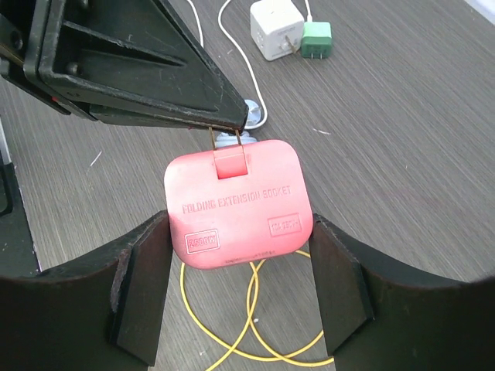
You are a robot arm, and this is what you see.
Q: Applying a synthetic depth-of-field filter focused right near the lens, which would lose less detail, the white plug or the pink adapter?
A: the pink adapter
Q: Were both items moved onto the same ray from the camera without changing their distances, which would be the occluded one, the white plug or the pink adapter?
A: the white plug
